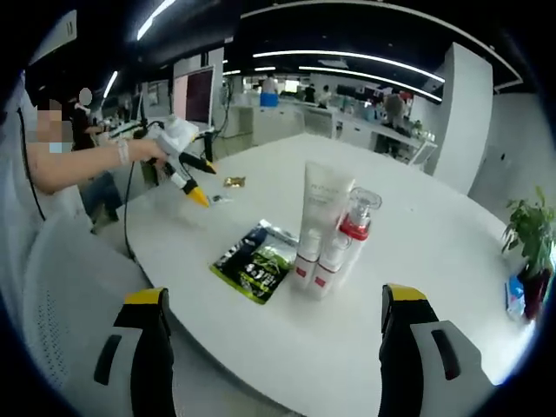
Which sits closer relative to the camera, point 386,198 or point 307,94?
point 386,198

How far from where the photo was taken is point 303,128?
6.715 feet

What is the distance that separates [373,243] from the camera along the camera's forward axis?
1.174 feet

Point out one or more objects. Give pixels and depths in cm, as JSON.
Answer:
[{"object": "black-green pouch", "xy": [259, 261], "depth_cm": 31.2}]

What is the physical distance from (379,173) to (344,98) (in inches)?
165.02

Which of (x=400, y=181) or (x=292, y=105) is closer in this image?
(x=400, y=181)

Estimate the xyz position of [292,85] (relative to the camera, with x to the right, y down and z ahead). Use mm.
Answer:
(452, -3218, 3996)

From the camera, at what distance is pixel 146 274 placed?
263mm

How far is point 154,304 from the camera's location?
74 mm

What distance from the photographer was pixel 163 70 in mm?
2867

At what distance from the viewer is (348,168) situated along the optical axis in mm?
709

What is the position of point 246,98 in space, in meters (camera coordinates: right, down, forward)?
(-0.529, -2.055, 2.948)

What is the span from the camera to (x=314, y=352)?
0.186 metres

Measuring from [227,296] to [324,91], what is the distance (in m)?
5.030

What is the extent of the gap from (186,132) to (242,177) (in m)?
0.275

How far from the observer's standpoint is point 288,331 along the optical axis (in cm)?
21.2

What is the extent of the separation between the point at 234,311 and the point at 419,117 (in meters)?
5.110

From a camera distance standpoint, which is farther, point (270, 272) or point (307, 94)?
point (307, 94)
